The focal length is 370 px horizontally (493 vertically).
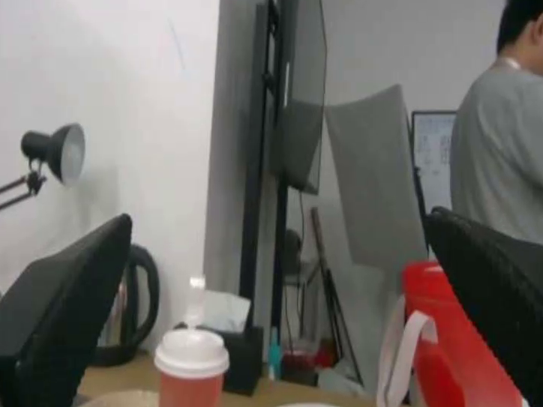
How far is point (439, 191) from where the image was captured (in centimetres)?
274.6

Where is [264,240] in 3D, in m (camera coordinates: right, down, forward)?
(-0.031, 0.109, 1.437)

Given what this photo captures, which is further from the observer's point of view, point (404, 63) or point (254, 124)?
point (404, 63)

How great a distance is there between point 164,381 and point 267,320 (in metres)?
1.162

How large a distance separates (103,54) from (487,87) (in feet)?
3.969

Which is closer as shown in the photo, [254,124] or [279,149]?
[279,149]

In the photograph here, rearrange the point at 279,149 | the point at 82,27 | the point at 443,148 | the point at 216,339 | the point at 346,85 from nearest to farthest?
the point at 216,339 < the point at 279,149 < the point at 82,27 < the point at 443,148 < the point at 346,85

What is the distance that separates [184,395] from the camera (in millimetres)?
407

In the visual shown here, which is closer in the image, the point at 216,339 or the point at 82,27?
the point at 216,339

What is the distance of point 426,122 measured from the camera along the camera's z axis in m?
2.778

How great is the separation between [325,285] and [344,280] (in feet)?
1.317

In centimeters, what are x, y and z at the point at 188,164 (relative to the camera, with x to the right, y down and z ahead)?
(-23.3, -8.2, 100.3)

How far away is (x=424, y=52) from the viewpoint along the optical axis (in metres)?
3.054

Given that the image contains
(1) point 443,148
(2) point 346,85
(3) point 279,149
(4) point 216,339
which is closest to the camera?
(4) point 216,339

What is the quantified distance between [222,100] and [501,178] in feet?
2.768

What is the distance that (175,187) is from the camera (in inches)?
39.79

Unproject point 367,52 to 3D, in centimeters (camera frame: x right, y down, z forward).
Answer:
(83.0, -98.5, 317.3)

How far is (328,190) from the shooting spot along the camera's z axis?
3.362 m

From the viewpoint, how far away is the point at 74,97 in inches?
42.60

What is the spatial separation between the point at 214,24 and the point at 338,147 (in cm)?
116.4

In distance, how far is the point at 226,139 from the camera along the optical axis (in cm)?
108.3

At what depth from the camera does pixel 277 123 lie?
0.920 metres

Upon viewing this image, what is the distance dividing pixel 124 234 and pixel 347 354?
3535 millimetres
